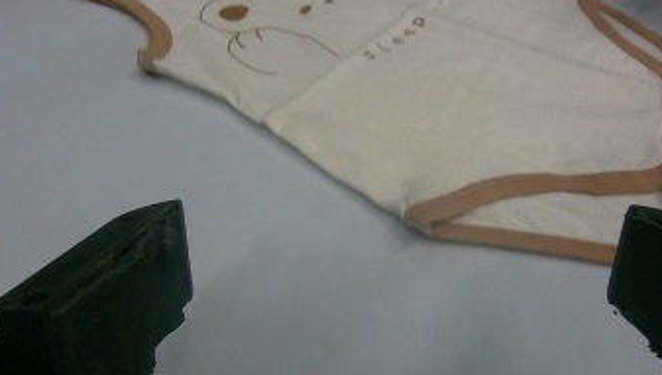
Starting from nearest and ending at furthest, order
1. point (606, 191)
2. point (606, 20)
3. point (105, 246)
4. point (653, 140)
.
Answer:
point (105, 246)
point (606, 191)
point (653, 140)
point (606, 20)

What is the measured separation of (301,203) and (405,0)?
8.30 inches

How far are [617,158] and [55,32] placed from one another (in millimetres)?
352

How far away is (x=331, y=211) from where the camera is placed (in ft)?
0.63

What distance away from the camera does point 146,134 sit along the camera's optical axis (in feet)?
0.74

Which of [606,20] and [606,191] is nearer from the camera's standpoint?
[606,191]

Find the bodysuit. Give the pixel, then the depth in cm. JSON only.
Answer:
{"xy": [494, 95], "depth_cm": 24.7}

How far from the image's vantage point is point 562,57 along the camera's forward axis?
0.27m

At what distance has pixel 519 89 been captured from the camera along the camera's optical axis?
0.25m

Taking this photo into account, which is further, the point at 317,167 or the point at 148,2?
the point at 148,2

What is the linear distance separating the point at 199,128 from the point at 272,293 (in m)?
0.11

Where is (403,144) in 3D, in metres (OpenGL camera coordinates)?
(0.038, 0.022, -0.219)

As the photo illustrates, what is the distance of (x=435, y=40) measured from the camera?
28.8 cm

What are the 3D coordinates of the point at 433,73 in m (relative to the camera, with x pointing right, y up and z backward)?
(0.063, 0.070, -0.261)

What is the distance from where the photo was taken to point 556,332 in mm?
152

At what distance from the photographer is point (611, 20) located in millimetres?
312

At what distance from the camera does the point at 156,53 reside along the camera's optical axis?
0.28 metres
